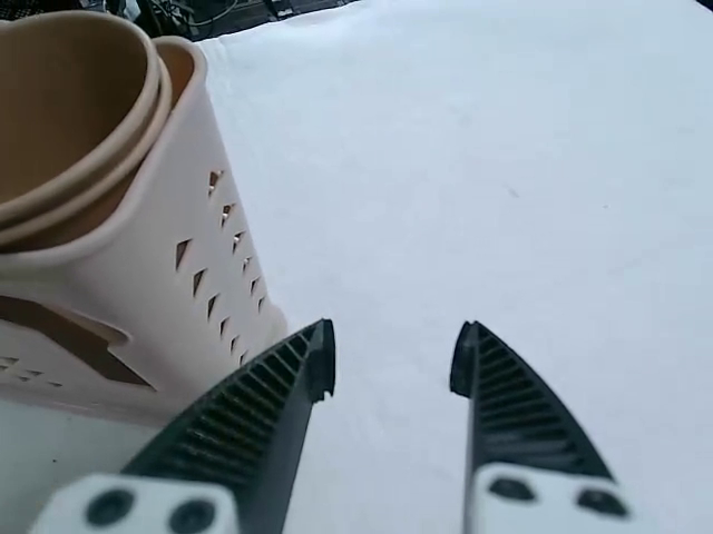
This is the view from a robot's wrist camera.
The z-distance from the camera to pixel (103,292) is 4.8 in.
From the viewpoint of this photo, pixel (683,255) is 10.7 in away.
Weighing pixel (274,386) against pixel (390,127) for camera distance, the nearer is pixel (274,386).
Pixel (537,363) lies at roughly 9.7 in from the camera.
